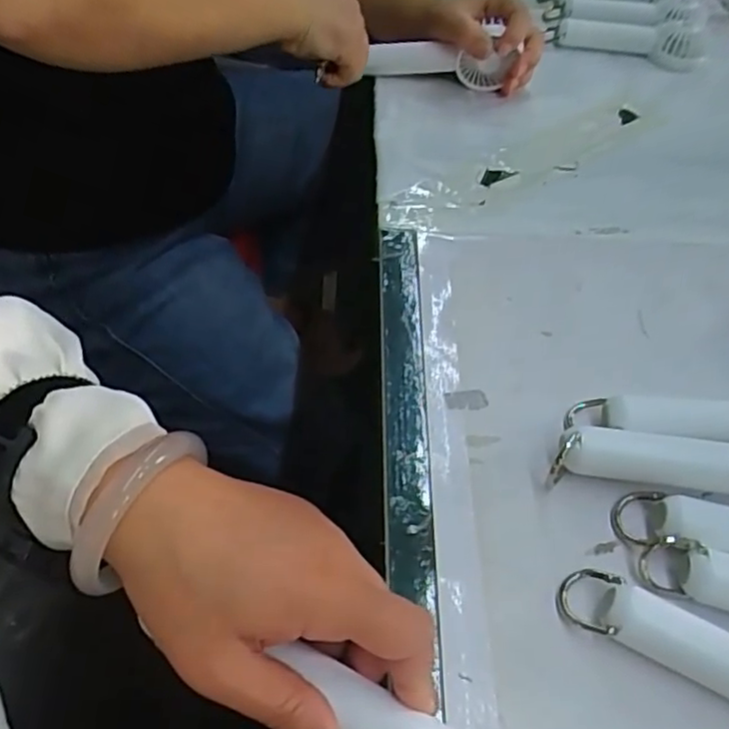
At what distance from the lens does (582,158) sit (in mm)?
522

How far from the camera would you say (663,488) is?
32.0 cm

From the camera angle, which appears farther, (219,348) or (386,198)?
(219,348)

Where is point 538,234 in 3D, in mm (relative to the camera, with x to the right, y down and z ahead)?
(124, -93, 455)

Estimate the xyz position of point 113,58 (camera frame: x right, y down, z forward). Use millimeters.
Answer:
(-132, -161, 336)

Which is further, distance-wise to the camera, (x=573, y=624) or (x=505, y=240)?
(x=505, y=240)

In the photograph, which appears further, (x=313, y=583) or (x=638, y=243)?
(x=638, y=243)

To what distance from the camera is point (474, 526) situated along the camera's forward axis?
0.31 meters

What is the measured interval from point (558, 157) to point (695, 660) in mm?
383

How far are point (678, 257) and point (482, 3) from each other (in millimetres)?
274

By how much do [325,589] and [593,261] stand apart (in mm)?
315

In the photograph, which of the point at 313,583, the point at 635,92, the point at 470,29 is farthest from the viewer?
the point at 635,92

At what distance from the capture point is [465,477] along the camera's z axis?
1.085 feet

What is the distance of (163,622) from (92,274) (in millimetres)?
472

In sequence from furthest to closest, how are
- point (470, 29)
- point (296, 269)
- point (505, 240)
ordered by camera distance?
1. point (296, 269)
2. point (470, 29)
3. point (505, 240)

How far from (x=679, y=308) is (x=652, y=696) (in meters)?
0.25

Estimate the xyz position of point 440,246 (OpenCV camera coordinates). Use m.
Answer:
(0.053, -0.082, 0.443)

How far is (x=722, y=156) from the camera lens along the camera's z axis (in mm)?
540

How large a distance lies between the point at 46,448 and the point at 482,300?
26.6 centimetres

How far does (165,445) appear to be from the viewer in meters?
0.25

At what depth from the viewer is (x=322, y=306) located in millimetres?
1130

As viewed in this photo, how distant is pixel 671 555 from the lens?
0.31m

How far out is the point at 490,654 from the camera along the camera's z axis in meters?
0.28
